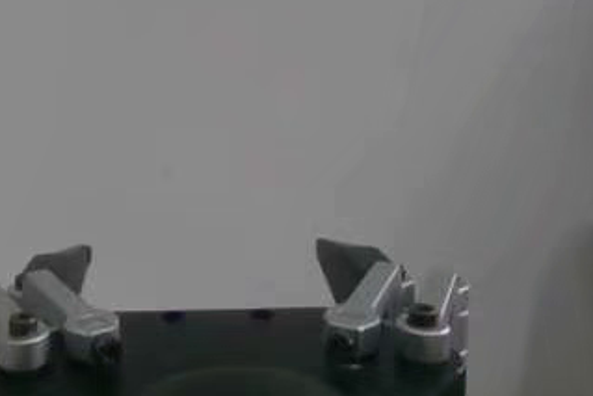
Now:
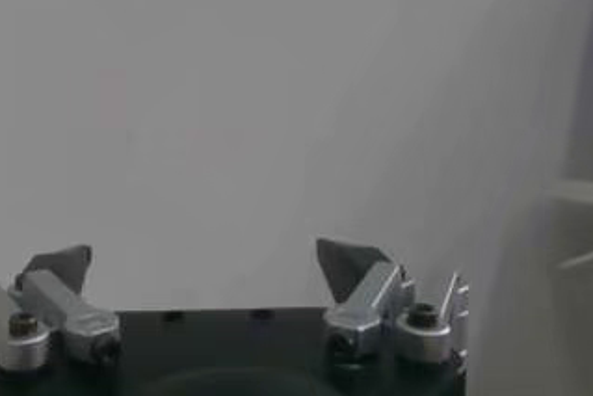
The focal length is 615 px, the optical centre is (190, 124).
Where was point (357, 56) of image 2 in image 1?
[390, 87]
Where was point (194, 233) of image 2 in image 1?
[233, 266]
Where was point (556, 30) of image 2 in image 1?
[590, 55]
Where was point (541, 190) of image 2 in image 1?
[582, 216]
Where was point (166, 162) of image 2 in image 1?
[204, 197]
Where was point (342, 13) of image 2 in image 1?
[374, 46]
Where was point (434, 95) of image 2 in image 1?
[468, 124]
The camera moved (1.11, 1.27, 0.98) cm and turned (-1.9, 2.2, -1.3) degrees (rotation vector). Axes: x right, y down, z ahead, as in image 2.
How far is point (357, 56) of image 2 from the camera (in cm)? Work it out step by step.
Same point in image 1: (390, 87)
Lens distortion: small
Without the rotation = (390, 87) rotated by (1.9, -2.2, 1.3) degrees = (366, 71)
Disparity in y = 71 - 56 = 15 px
Pixels from centre = 71 - 124 = -53 px
Depth = (focal length * move down - pixels from centre * move ahead) / disparity = (615 * 1.27 - (-53) * 0.98) / 15 = (781.05 - (-51.94)) / 15 = 832.99 / 15 = 55.5 cm
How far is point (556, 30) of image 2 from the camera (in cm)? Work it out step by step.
Same point in image 1: (590, 55)
Lens distortion: small
Without the rotation = (590, 55) rotated by (1.9, -2.2, 1.3) degrees = (560, 45)
Disparity in y = 45 - 30 = 15 px
Pixels from centre = 45 - 124 = -79 px
Depth = (focal length * move down - pixels from centre * move ahead) / disparity = (615 * 1.27 - (-79) * 0.98) / 15 = (781.05 - (-77.42)) / 15 = 858.47 / 15 = 57.2 cm
